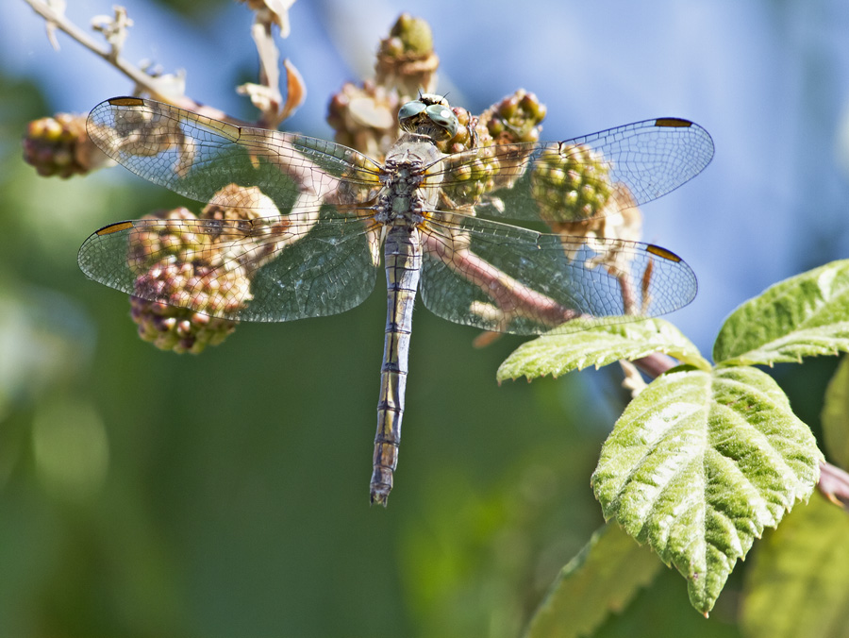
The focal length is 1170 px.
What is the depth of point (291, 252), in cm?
14.0
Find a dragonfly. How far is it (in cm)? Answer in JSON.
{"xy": [399, 216], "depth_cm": 14.2}
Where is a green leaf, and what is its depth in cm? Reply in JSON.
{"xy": [706, 469], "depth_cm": 10.6}
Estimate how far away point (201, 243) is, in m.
0.134
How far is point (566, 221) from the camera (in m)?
0.134
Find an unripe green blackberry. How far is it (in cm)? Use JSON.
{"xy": [192, 294], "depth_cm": 12.8}
